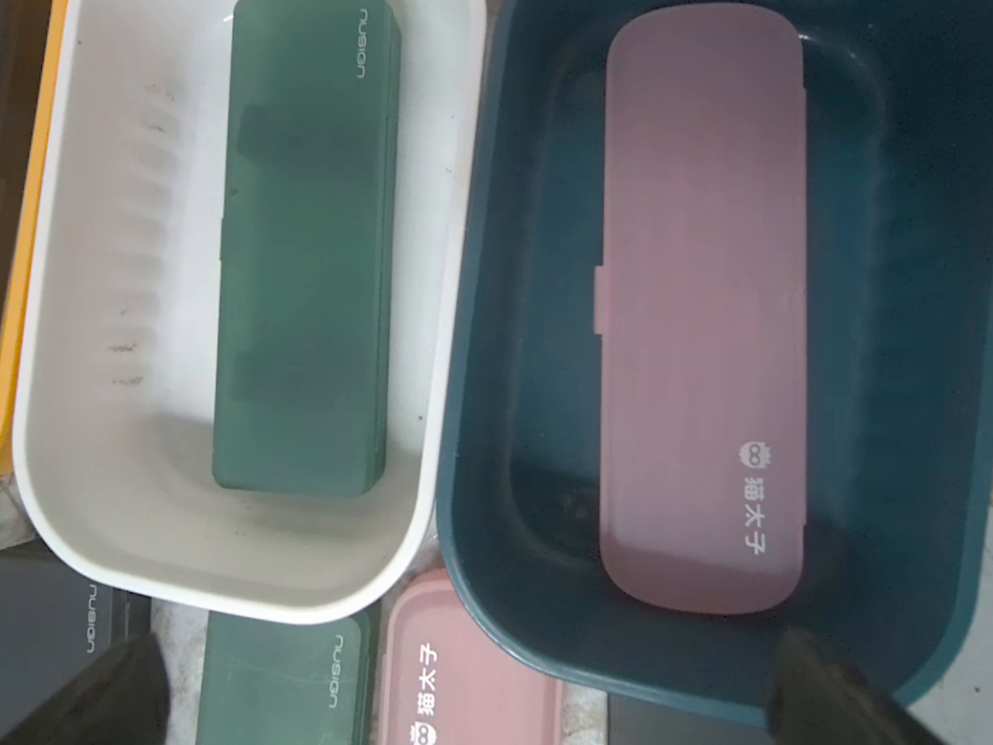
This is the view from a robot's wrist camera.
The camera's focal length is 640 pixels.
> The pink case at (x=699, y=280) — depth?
0.243 metres
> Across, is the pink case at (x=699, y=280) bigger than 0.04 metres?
yes
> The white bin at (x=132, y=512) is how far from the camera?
0.261 metres
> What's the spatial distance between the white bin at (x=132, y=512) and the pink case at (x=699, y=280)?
0.240 metres
